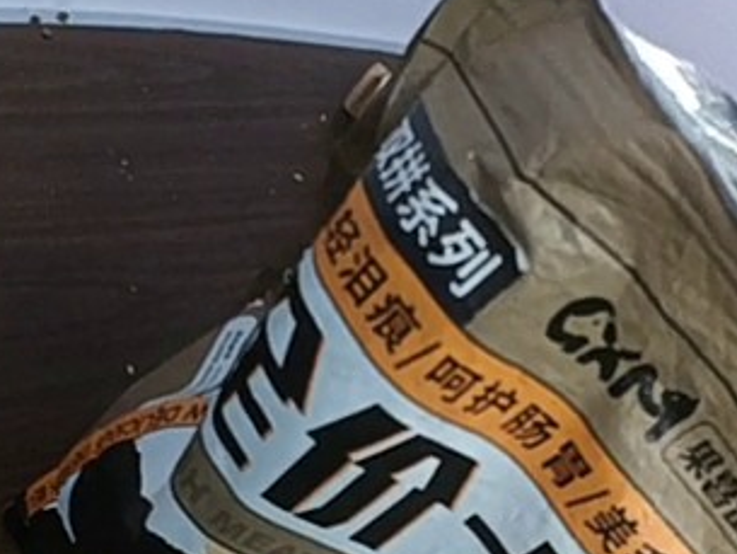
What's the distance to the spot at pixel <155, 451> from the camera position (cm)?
It's 23.8 cm away.

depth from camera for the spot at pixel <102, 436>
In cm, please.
Roughly 27.3 cm from the viewpoint.

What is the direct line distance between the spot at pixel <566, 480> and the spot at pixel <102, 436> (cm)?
Around 17.1 cm, point to point.

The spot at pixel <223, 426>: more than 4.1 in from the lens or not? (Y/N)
Y

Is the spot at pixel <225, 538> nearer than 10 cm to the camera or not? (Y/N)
N

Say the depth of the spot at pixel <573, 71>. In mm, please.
The spot at pixel <573, 71> sits about 148 mm away.

